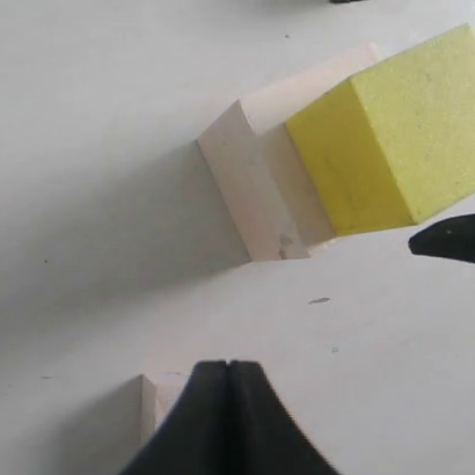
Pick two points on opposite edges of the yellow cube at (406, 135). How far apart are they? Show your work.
Real size ≈ 5.8 cm
Opposite edges: (374, 67), (441, 209)
Size in pixels = √((441 - 374)² + (209 - 67)²) = 157 px
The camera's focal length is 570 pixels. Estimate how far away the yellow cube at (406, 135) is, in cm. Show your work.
Depth = focal length · real size / size in pixels = 570 · 5.8 / 157 = 21.1 cm
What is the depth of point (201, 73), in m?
0.335
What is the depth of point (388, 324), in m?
0.363
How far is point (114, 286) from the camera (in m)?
0.314
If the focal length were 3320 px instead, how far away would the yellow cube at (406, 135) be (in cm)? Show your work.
Depth = focal length · real size / size in pixels = 3320 · 5.8 / 157 = 122.6 cm
